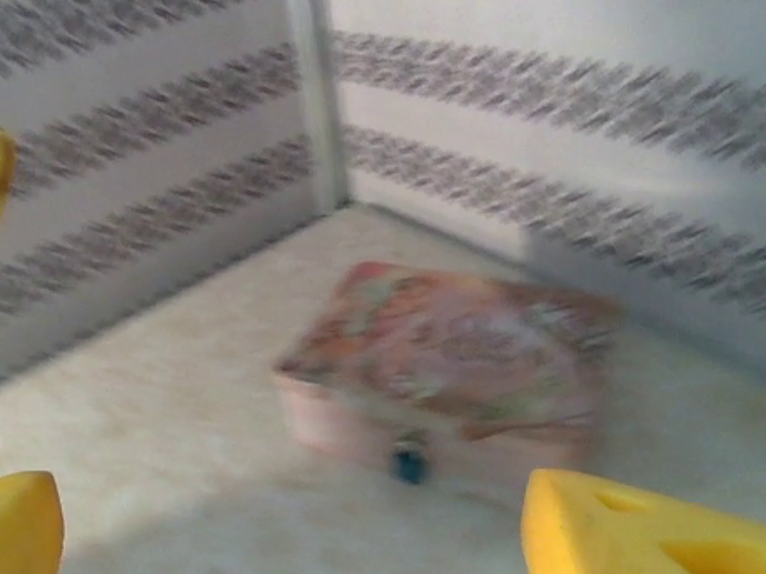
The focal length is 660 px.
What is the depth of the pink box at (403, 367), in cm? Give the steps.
Real span ≈ 24.1 cm
Endpoints: (297, 344), (598, 410)
Apparent span = √((598 − 297)² + (410 − 344)²) = 308 px
Depth = focal length × real span / apparent span = 660 × 24.1 / 308 = 51.6 cm
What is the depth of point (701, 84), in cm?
53.5
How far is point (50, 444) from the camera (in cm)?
64.5
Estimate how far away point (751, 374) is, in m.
0.565
